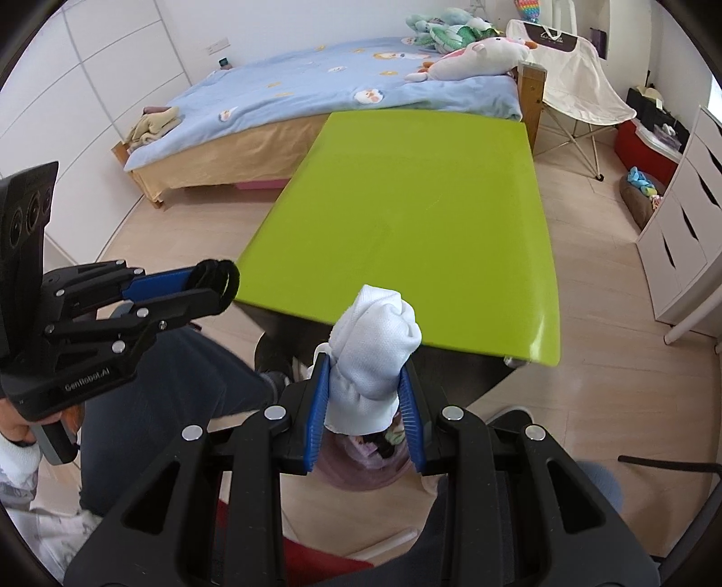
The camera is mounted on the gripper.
lens-to-point at (492, 383) distance: 13.8 inches.
distance from camera to the point at (402, 67): 31.7 inches.
depth to the white wadded cloth: 4.4 inches.
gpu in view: No.
bed pixel: (317, 91)
